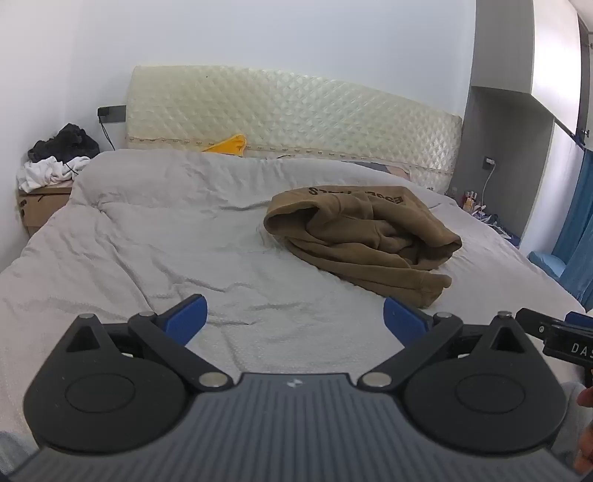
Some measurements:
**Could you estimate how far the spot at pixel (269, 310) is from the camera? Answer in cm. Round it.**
51 cm.

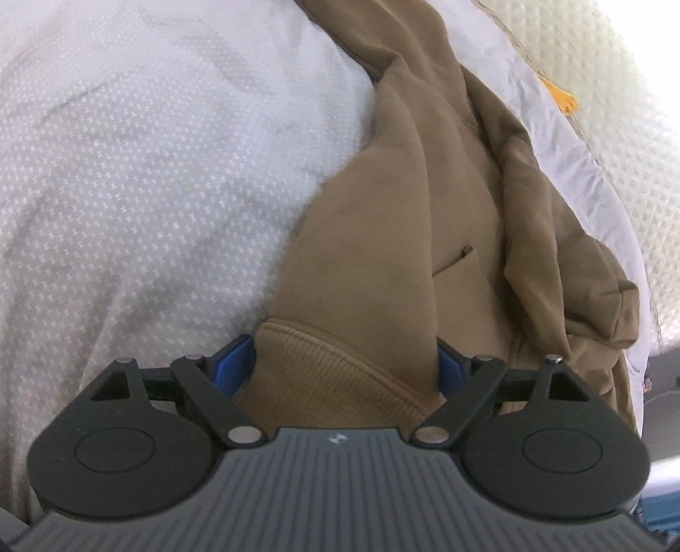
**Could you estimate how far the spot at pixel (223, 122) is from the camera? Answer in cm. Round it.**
19 cm.

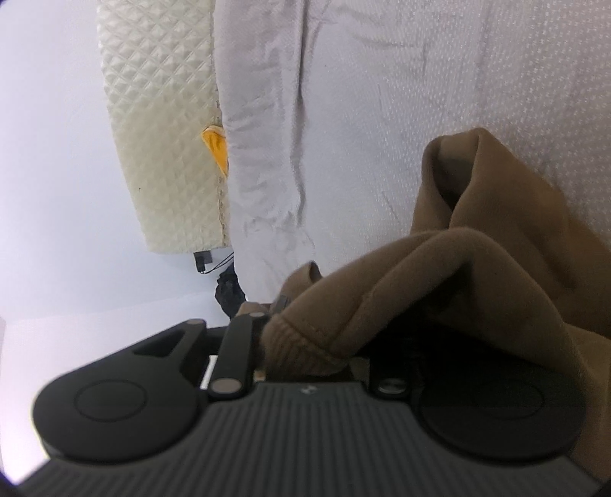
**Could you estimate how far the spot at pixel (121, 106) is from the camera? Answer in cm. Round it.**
70 cm.

